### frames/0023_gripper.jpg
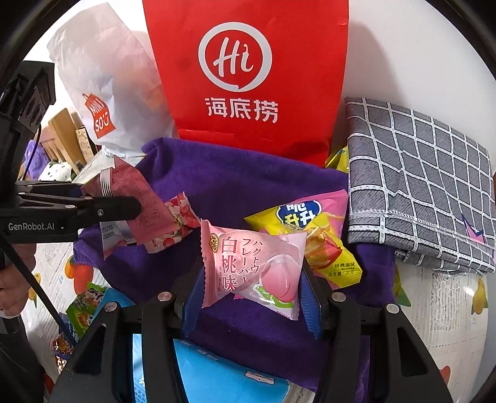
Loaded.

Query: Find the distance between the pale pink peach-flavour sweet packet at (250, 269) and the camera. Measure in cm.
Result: about 9.9 cm
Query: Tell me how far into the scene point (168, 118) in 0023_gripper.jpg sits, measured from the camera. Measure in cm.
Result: about 27.2 cm
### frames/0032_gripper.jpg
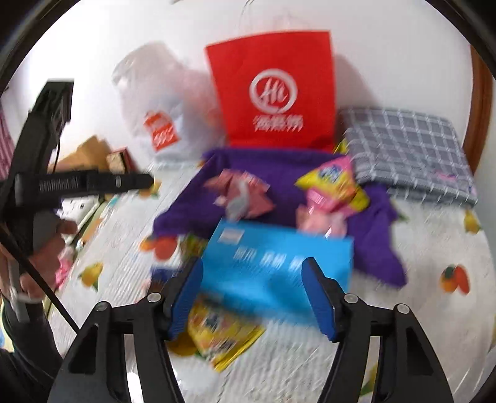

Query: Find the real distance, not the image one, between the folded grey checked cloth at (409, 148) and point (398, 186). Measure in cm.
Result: about 12.2 cm
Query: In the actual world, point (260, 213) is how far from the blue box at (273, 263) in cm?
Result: about 12.6 cm
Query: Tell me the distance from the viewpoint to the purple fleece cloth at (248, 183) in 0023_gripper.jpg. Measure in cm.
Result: about 24.2 cm
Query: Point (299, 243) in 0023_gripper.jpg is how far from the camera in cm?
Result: about 10.7 cm
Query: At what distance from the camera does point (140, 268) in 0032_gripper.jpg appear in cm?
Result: about 26.5 cm
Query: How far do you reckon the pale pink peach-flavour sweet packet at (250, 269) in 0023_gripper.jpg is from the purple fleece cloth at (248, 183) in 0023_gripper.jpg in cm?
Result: about 15.8 cm
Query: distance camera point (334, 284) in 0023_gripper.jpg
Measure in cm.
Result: about 13.9 cm
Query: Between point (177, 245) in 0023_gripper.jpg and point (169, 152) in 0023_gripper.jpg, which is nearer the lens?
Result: point (177, 245) in 0023_gripper.jpg
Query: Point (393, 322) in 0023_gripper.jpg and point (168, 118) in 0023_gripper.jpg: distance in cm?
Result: about 35.7 cm
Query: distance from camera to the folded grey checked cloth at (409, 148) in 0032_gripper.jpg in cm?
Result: about 27.9 cm
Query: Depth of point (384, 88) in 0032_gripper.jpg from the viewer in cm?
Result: about 29.9 cm
